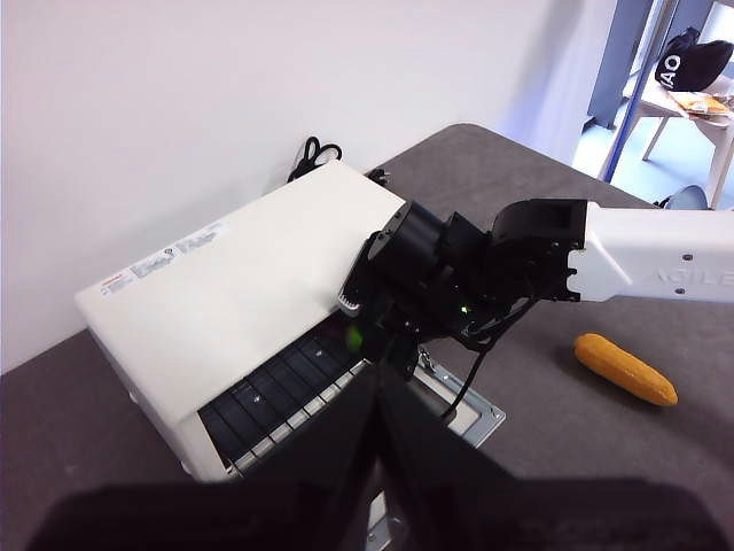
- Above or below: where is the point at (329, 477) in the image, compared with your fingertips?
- below
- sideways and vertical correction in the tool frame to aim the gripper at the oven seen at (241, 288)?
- left: 142 mm / down: 132 mm
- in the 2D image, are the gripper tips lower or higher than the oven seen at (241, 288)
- lower
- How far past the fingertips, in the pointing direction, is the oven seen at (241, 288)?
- 400 mm
